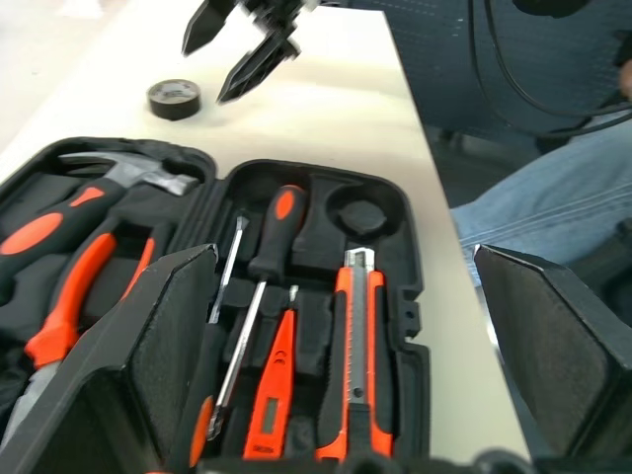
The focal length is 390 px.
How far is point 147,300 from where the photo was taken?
0.07 m

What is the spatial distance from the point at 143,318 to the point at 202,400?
143 millimetres

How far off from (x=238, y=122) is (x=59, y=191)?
164 millimetres

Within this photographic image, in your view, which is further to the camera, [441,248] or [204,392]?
[441,248]

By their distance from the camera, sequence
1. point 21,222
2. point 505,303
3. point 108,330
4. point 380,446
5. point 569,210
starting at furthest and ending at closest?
point 569,210
point 21,222
point 380,446
point 505,303
point 108,330

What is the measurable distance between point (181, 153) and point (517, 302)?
0.909 ft

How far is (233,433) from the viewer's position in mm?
189

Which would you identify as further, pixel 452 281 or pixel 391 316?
pixel 452 281

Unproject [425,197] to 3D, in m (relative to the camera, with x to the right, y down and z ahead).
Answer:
(0.094, -0.036, 0.333)

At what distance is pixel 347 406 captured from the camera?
0.20 meters

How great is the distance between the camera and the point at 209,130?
1.172ft

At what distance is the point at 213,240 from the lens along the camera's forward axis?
0.841 ft

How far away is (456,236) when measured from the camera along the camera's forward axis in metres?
0.31

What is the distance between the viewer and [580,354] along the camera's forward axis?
0.06m

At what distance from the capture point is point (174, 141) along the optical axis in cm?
34.3

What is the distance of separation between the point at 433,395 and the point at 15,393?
0.22 m

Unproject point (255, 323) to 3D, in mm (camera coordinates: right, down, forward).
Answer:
(-34, 48, 223)

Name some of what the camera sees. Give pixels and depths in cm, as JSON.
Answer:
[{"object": "slim tester", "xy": [272, 396], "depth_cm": 19.6}, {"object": "utility knife", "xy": [355, 356], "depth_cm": 21.2}]
